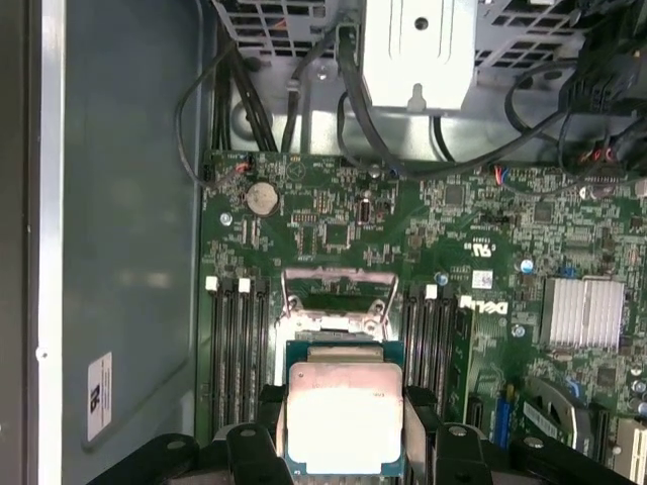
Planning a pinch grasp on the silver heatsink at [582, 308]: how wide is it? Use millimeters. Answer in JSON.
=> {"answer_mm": 48}
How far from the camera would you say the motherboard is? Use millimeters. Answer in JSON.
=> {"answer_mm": 263}
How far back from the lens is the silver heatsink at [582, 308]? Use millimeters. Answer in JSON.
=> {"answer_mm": 253}
